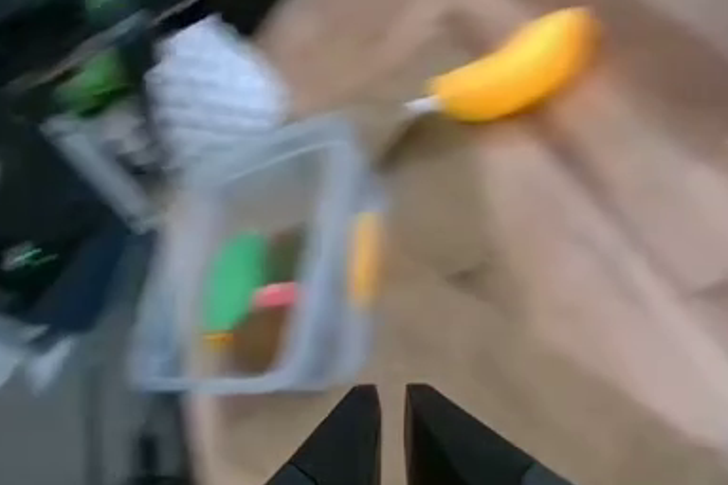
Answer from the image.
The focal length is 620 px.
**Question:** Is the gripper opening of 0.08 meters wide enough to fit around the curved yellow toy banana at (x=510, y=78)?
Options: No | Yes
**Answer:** Yes

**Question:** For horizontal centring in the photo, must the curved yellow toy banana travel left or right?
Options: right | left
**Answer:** left

